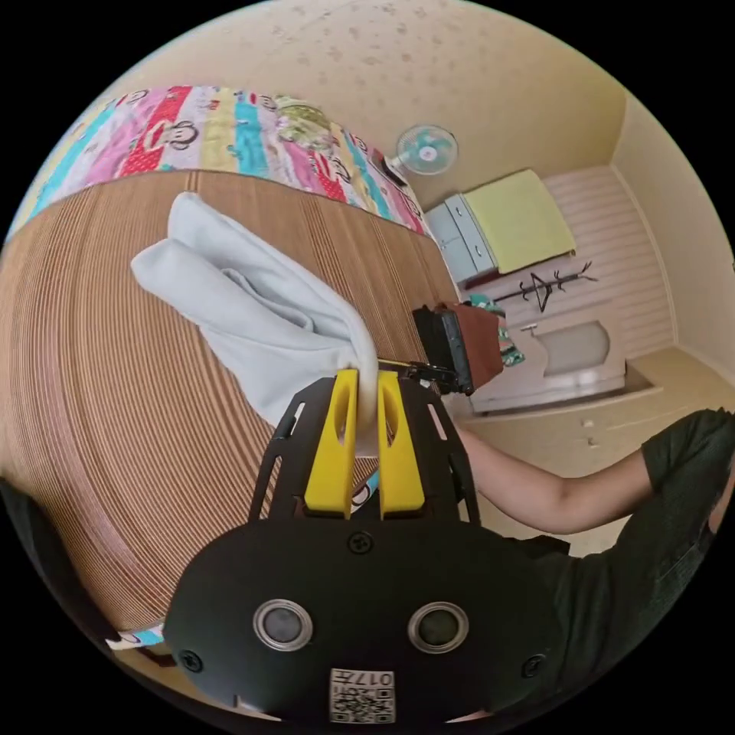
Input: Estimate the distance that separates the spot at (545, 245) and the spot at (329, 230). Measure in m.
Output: 1.934
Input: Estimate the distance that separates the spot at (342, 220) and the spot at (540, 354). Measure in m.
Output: 2.283
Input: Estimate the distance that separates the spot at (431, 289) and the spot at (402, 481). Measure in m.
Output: 0.868
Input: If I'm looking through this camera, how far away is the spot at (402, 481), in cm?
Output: 6.8
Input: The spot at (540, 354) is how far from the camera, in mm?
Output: 1836
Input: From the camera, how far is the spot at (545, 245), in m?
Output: 1.264
